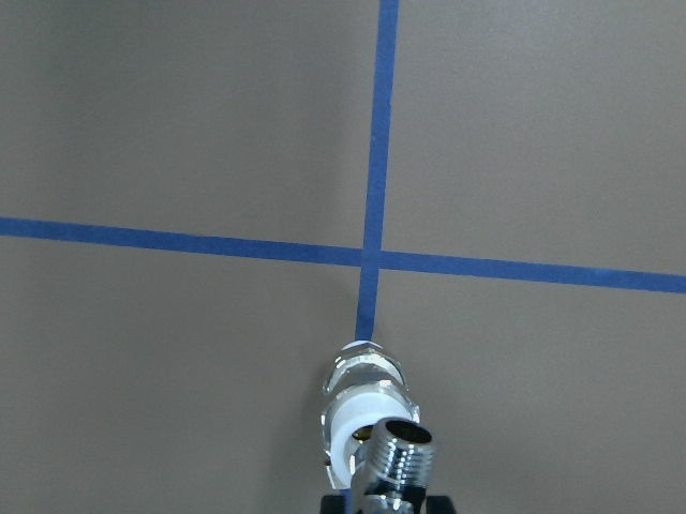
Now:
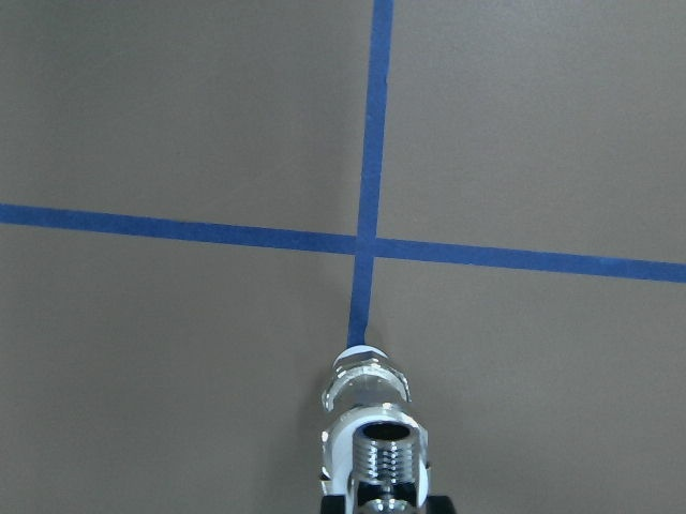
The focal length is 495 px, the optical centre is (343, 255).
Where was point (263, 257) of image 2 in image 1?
[274, 269]
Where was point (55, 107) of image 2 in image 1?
[80, 130]
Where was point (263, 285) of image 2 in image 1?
[274, 295]
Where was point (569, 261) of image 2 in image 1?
[565, 273]
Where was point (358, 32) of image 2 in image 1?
[363, 58]
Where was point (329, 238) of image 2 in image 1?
[336, 251]
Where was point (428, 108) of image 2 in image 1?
[429, 129]
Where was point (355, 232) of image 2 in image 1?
[361, 246]
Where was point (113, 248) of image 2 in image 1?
[133, 261]
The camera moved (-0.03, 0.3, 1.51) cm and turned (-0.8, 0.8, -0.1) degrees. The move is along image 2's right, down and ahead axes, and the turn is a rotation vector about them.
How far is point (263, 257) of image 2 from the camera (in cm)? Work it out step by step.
Match in image 1: (274, 269)
Lens distortion: small
Corrected for the turn = (274, 269) rotated by (0.8, -0.8, 0.1) degrees = (267, 262)
Shift in y = 262 - 257 = 5 px, too small to triangulate
Estimated depth: about 25.7 cm
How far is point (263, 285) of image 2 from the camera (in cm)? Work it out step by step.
Match in image 1: (274, 295)
Lens distortion: small
Corrected for the turn = (274, 295) rotated by (0.8, -0.8, 0.1) degrees = (267, 288)
Shift in x = 267 - 263 = 4 px, too small to triangulate
Estimated depth: about 25.8 cm
